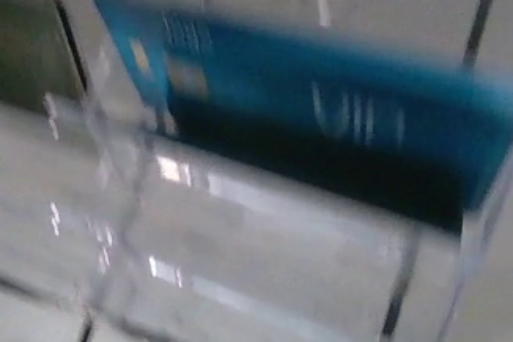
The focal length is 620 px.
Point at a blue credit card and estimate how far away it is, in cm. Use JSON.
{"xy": [235, 81], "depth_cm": 14.3}
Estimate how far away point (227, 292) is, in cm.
21.3
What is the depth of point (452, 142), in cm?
12.7
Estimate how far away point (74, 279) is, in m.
0.232
